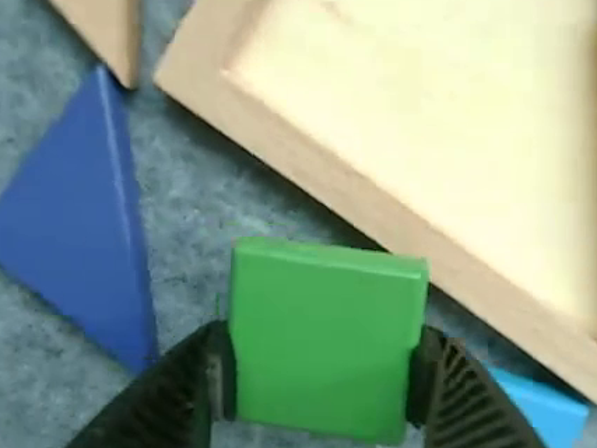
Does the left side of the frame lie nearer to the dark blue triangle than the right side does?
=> Yes
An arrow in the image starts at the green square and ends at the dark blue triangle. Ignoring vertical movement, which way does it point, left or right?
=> Left
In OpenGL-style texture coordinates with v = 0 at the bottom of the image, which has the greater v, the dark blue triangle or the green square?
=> The dark blue triangle
